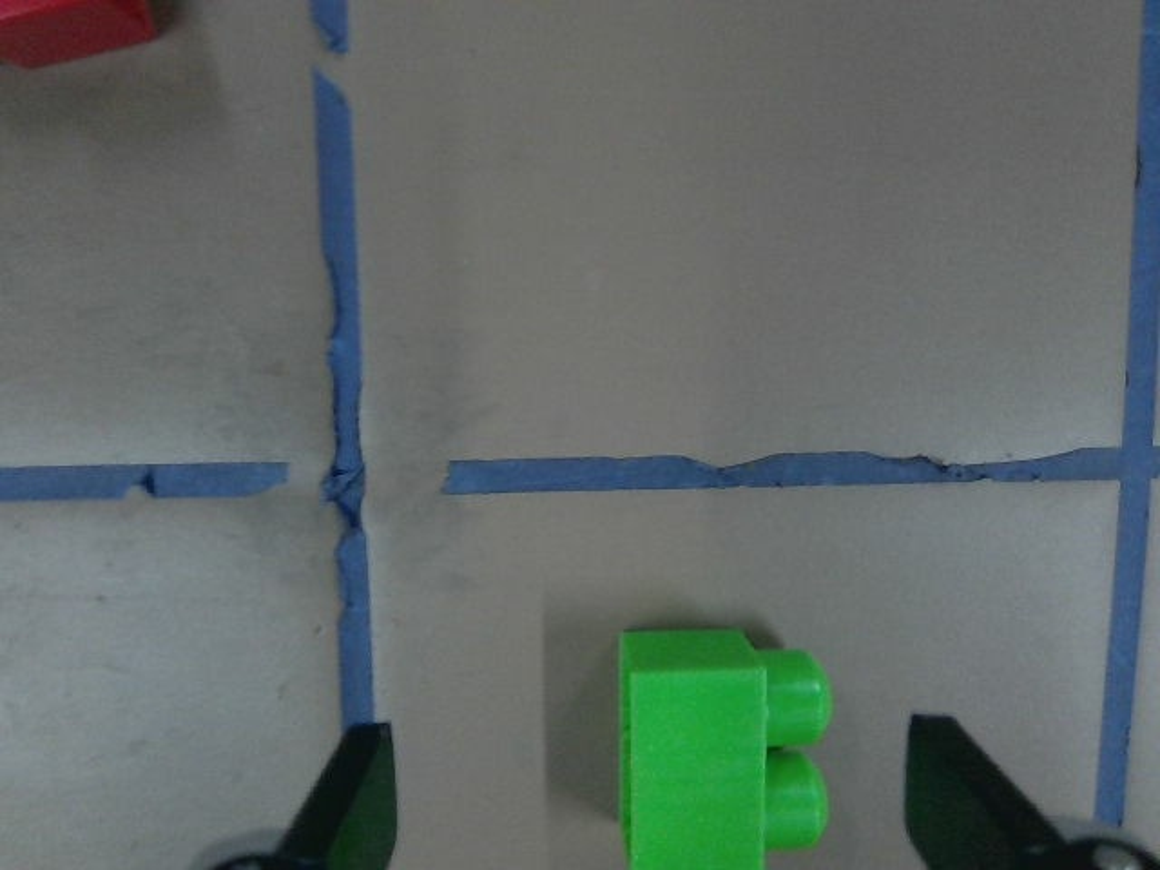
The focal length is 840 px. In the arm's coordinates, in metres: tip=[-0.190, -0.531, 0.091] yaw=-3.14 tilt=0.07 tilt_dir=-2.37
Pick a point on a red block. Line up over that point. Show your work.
Red block: at (42, 31)
Going straight down, the gripper lands at: (608, 605)
Error right in the picture ~ -0.142 m
Error up in the picture ~ 0.158 m
Picture right, in the arm's axes = (cos(yaw), sin(yaw)) = (cos(-3.14), sin(-3.14)) = (-1.000, -0.002)
Picture up, in the arm's axes = (-sin(yaw), cos(yaw)) = (0.002, -1.000)
Move = error right * picture right + error up * picture up = -0.142 * (-1.000, -0.002) + 0.158 * (0.002, -1.000) = (0.142, -0.158) m
Target = tip + move = (-0.190, -0.531) + (0.142, -0.158) = (-0.048, -0.689) m
Length of the move = sqrt(0.142**2 + (-0.158)**2) = 0.212 m
Lined up before moving (within 0.02 m)? 0.212 >= 0.02, so no
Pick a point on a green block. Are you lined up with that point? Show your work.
Green block: at (715, 796)
Going straight down, the gripper lands at: (608, 605)
Error right in the picture ~ 0.026 m
Error up in the picture ~ -0.045 m
Picture right, in the arm's axes = (cos(yaw), sin(yaw)) = (cos(-3.14), sin(-3.14)) = (-1.000, -0.002)
Picture up, in the arm's axes = (-sin(yaw), cos(yaw)) = (0.002, -1.000)
Move = error right * picture right + error up * picture up = 0.026 * (-1.000, -0.002) + (-0.045) * (0.002, -1.000) = (-0.026, 0.045) m
Target = tip + move = (-0.190, -0.531) + (-0.026, 0.045) = (-0.216, -0.486) m
Length of the move = sqrt((-0.026)**2 + 0.045**2) = 0.052 m
Lined up (within 0.02 m)? 0.052 >= 0.02, so no
